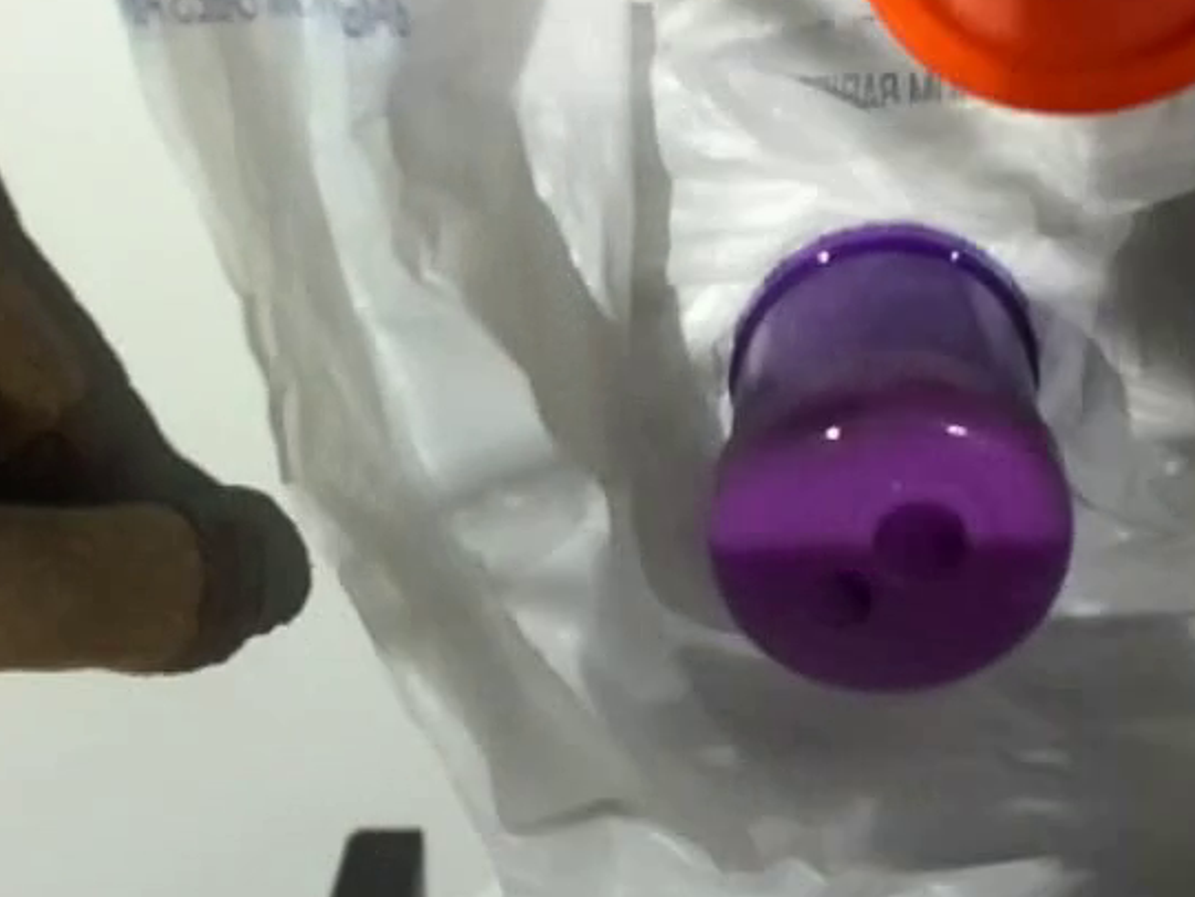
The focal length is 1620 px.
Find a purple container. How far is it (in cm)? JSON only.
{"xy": [891, 509], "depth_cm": 19.7}
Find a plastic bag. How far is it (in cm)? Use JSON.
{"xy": [537, 89], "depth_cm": 21.8}
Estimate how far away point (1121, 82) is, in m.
0.164
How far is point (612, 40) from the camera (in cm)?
21.9
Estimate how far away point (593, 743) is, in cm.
21.5
